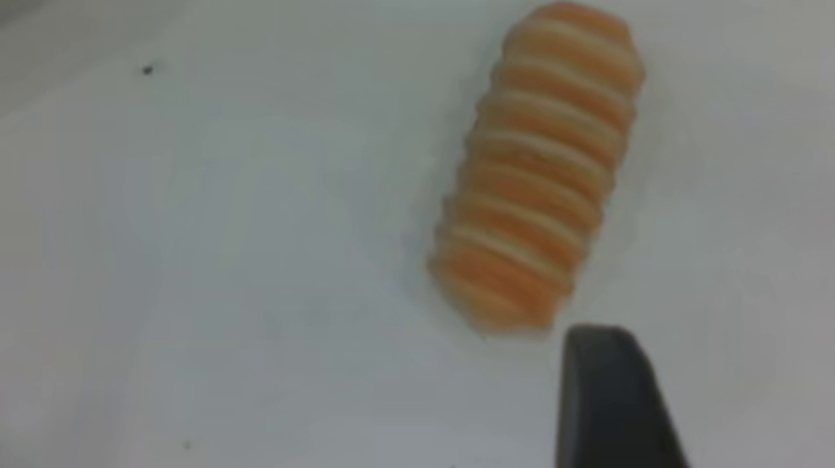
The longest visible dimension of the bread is 14.6 cm.
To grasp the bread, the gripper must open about 6.2 cm.
